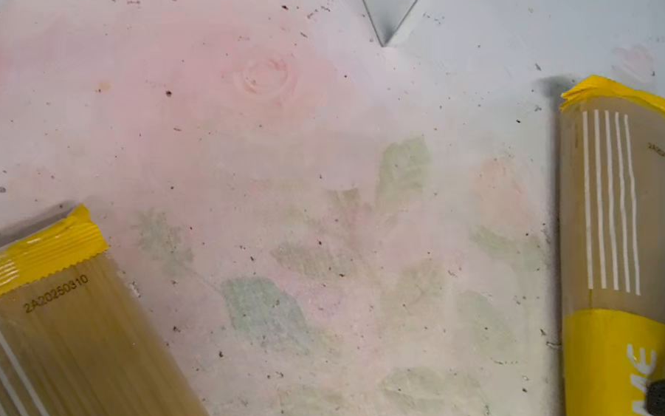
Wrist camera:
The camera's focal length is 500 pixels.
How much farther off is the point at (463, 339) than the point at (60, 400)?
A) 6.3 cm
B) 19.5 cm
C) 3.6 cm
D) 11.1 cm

D)

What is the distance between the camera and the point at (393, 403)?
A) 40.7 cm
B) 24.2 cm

B)

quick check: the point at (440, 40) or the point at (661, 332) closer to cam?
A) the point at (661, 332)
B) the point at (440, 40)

A)

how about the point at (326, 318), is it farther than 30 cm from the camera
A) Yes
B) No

B)

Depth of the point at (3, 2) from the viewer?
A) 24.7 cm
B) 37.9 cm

A)

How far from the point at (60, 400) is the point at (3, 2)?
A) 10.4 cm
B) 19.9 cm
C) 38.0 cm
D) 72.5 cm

B)

